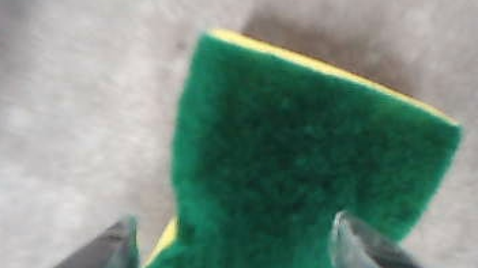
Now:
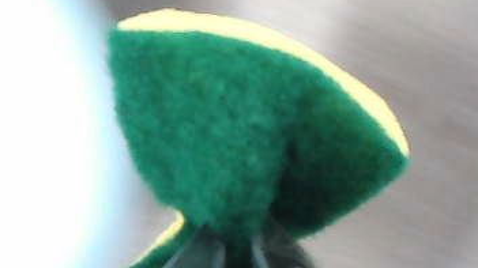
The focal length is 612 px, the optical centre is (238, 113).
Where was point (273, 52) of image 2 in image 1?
moved
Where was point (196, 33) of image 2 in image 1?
moved
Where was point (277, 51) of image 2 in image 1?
moved
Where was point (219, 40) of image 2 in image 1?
moved
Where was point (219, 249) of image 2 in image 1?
on the gripper
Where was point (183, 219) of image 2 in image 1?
moved
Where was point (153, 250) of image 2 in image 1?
moved
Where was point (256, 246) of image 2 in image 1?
on the gripper
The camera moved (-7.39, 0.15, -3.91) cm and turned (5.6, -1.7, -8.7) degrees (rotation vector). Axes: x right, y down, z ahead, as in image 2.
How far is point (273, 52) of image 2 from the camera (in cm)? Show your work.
Same point in image 1: it moved, so can't triangulate
Depth ≈ 13.2 cm
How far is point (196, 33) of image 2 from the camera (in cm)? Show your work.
Same point in image 1: it moved, so can't triangulate
Depth ≈ 13.0 cm
